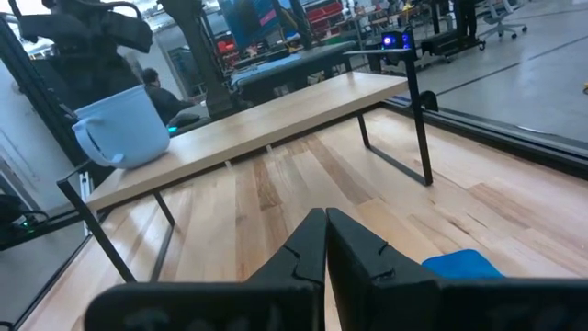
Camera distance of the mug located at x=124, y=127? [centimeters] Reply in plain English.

The mug located at x=124, y=127 lies at roughly 34.4cm from the camera.

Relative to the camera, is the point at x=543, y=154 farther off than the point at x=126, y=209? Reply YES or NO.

NO.

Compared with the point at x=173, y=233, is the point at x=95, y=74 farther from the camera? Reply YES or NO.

NO.

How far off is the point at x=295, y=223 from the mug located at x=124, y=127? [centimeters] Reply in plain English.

The mug located at x=124, y=127 and the point at x=295, y=223 sit about 25.0cm from each other.

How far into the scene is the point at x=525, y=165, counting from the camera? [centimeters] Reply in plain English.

The point at x=525, y=165 lies at roughly 37.5cm from the camera.

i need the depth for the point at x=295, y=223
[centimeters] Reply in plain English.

Seen from the camera, the point at x=295, y=223 lies at a depth of 42.7cm.

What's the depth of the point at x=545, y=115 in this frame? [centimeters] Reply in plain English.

The camera depth at the point at x=545, y=115 is 213.3cm.

